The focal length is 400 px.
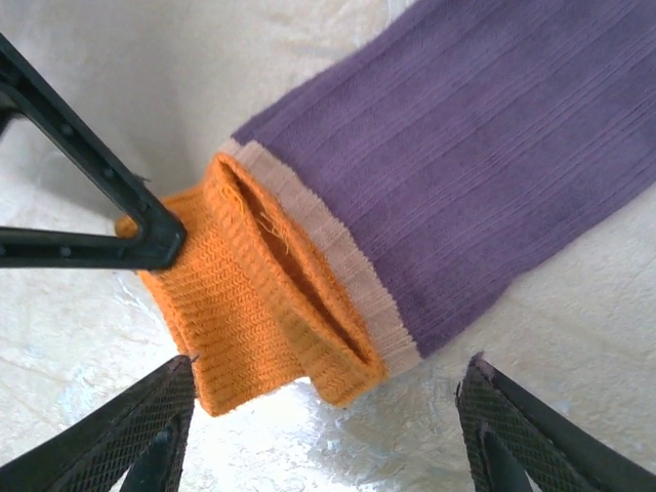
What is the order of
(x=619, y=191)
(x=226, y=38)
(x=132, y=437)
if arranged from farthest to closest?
(x=226, y=38)
(x=619, y=191)
(x=132, y=437)

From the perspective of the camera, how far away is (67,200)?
0.566ft

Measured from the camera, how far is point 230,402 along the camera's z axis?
0.409 feet

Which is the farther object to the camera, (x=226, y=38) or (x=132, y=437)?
(x=226, y=38)

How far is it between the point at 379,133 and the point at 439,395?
8.5 cm

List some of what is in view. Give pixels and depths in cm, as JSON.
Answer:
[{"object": "cuff", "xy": [260, 308], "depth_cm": 12.9}]

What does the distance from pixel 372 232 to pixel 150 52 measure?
4.86 inches

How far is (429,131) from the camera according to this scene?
13.1cm

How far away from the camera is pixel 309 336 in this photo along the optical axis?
119 mm

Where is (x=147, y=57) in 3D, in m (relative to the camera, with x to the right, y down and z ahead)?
(-0.075, -0.078, 0.169)

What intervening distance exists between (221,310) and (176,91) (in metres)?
0.09

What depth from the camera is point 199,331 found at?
4.95 inches

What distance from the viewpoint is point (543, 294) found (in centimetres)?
11.6

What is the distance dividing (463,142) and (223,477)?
0.450 feet

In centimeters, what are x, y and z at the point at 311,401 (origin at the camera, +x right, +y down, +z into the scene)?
(-0.5, 5.2, 13.2)

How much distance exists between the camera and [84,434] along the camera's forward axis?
6.3 centimetres

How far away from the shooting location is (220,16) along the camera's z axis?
0.526 ft

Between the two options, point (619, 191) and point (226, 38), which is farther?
point (226, 38)
